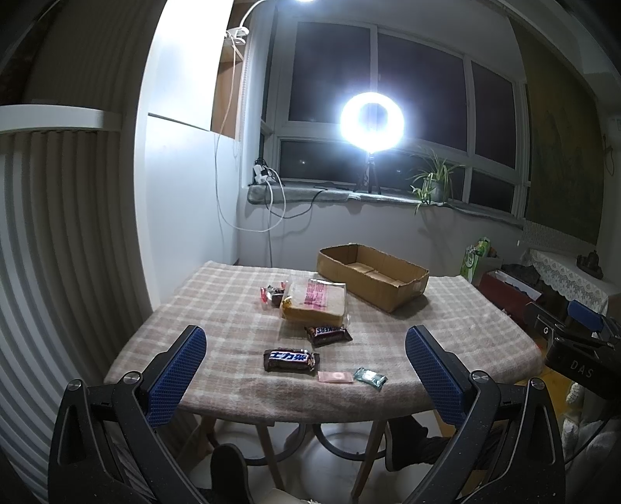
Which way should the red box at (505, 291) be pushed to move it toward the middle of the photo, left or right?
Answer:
left
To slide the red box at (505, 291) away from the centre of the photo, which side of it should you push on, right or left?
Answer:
left
